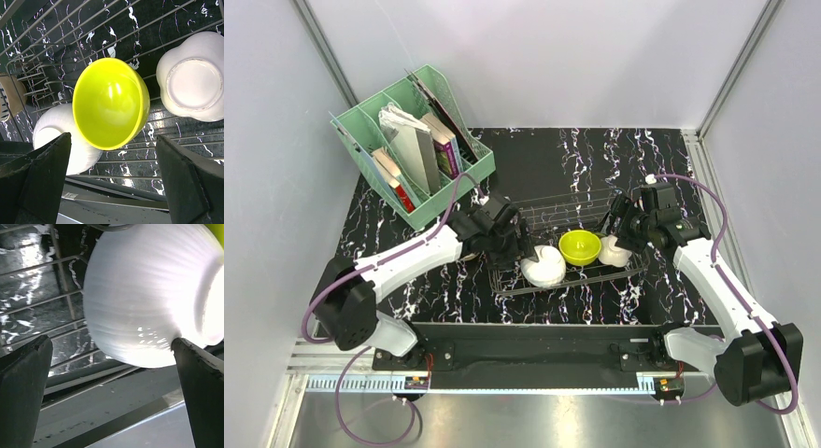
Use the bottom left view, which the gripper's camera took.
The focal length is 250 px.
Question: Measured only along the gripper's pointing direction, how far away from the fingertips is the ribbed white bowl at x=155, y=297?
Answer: Around 1.1 centimetres forward.

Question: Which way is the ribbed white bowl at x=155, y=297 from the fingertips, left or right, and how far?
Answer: 2.3 centimetres to the right, roughly.

